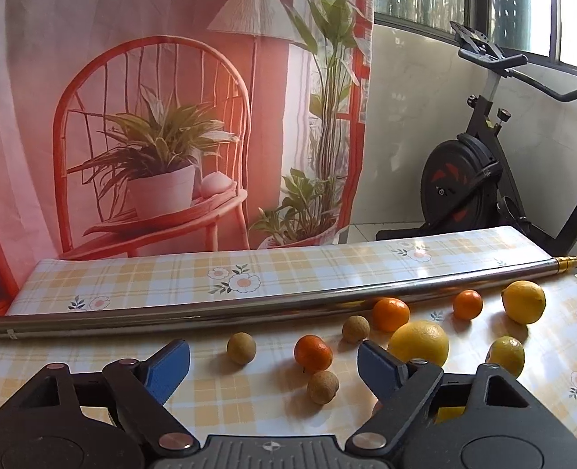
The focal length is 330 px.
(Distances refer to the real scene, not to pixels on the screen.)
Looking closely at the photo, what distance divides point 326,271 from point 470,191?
99.8 cm

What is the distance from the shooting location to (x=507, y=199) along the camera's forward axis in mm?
844

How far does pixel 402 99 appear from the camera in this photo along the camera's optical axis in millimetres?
1373

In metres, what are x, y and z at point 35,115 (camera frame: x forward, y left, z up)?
(0.355, 0.366, 0.188)

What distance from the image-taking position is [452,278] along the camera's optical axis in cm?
37.8

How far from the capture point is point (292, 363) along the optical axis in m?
0.291

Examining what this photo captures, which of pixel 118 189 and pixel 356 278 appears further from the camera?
pixel 118 189

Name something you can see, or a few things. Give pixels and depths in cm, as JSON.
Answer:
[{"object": "lemon", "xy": [523, 301], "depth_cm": 32.5}, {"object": "small brown longan", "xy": [323, 387], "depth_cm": 24.7}, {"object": "long steel pole", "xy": [208, 312], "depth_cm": 31.2}, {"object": "large yellow citrus", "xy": [419, 342], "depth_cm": 25.7}, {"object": "tangerine", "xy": [312, 353], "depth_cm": 27.2}]

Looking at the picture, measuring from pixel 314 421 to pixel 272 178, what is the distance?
0.651 meters

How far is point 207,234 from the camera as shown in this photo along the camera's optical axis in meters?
0.695

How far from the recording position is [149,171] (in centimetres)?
54.3

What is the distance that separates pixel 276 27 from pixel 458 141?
37.21 inches

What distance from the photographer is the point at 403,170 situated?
1.548m

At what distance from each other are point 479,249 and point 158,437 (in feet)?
1.927

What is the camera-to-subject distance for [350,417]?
9.49 inches

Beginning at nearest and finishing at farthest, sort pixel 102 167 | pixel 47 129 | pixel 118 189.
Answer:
pixel 47 129 → pixel 102 167 → pixel 118 189

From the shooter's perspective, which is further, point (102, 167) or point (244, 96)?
point (244, 96)

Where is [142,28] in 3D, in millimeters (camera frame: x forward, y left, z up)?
(422, 230, 345)
